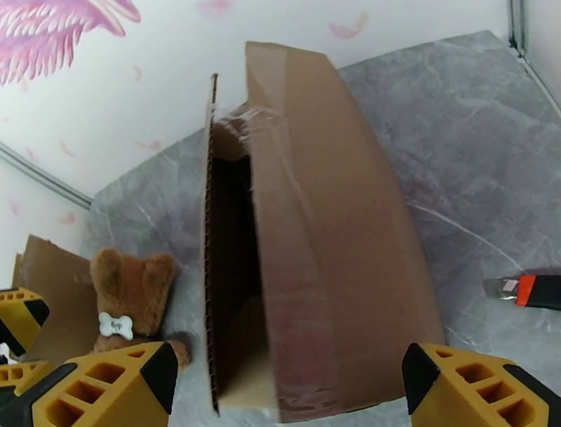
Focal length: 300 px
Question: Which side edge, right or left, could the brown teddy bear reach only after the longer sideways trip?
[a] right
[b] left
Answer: [a]

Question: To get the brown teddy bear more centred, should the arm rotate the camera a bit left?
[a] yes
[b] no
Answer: [a]

